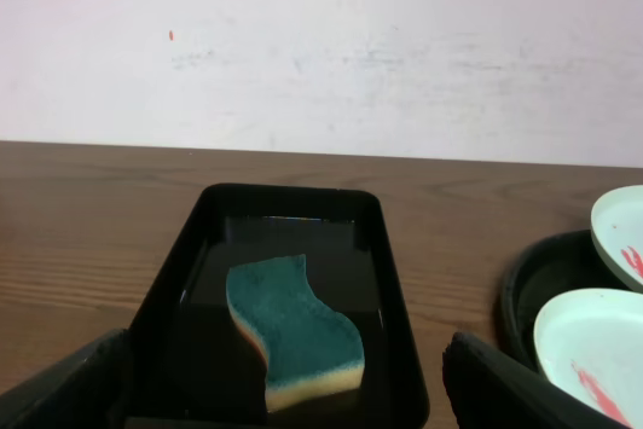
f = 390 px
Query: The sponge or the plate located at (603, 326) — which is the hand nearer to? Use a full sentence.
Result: The jaws are nearer to one of the sponge and the plate located at (603, 326), namely the sponge.
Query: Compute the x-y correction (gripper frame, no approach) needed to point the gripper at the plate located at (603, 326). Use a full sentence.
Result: The alignment correction needed for the plate located at (603, 326) in the gripper's own frame is 247 mm right and 144 mm down.
